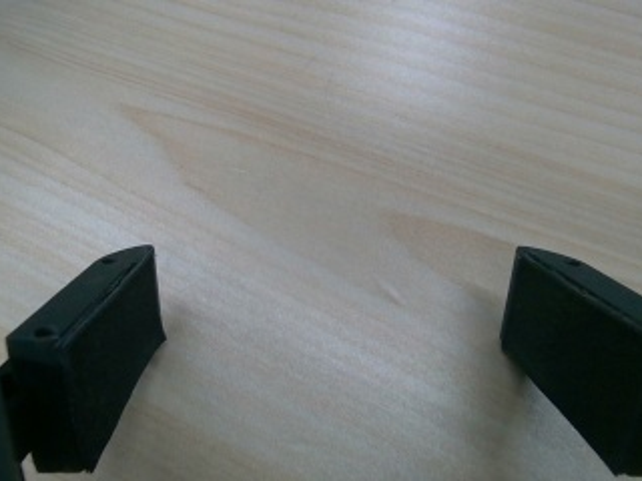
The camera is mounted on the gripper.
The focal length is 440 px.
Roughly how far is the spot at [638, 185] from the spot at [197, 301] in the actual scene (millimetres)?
124 mm.
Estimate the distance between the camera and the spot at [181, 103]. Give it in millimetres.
131 mm.
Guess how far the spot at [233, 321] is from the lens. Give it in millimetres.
102 mm.
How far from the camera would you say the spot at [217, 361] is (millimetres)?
98 mm.
